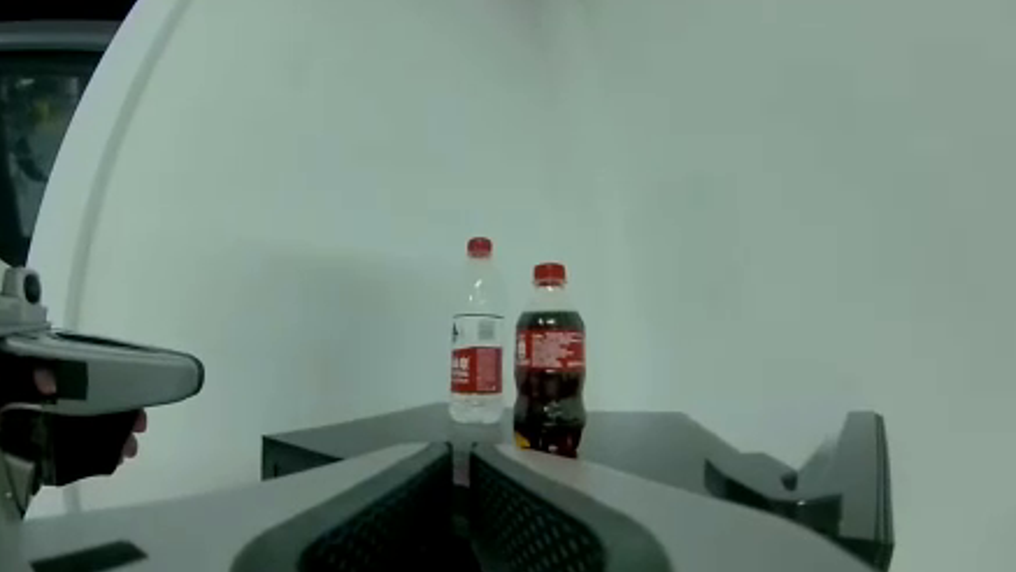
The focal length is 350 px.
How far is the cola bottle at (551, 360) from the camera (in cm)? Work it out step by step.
Real size: about 5.6 cm
Opposite edges: (514, 360), (584, 360)
Apparent size = 584 - 514 = 70 px
Depth = focal length * real size / apparent size = 350 * 5.6 / 70 = 28.0 cm
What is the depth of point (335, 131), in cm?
62.2
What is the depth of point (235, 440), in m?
0.455
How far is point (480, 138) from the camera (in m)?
0.775
